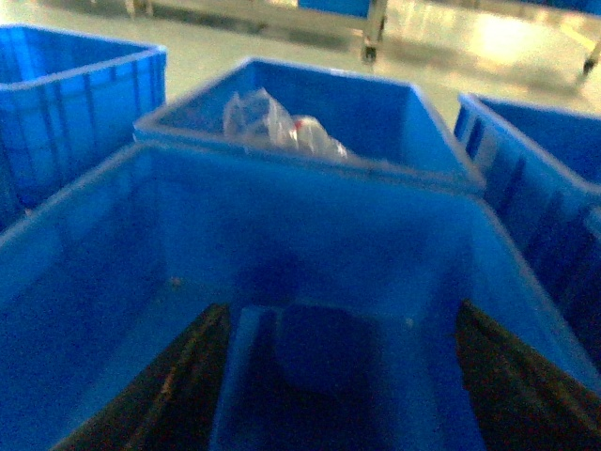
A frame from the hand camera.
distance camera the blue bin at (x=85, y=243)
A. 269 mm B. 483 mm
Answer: A.
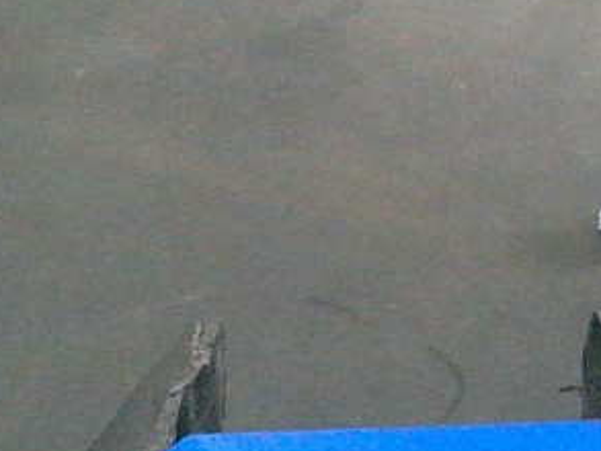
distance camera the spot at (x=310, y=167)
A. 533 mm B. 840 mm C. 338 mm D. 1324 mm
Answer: A.
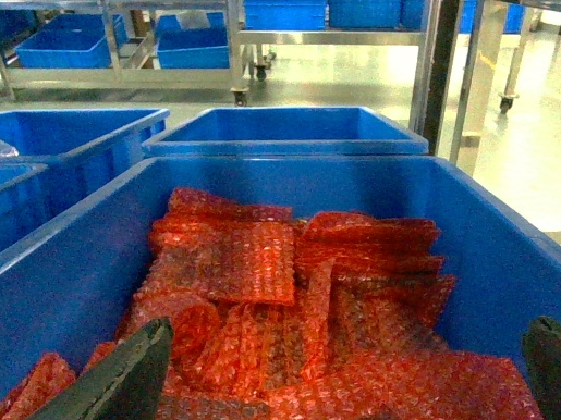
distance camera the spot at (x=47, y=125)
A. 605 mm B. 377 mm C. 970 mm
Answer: C.
